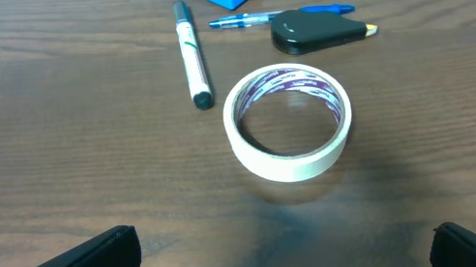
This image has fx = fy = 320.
Operator: The blue pen at (238, 21): how far in front of the fingers, along the direction the hand points? No need to be exact.
Robot: 10 in.
Operator: According to the camera on the gripper, do we move up or down to point at the blue pen at (238, 21)?
Robot: Up.
Operator: I'm aiming for the blue pen at (238, 21): left or right from here?
Robot: Left.
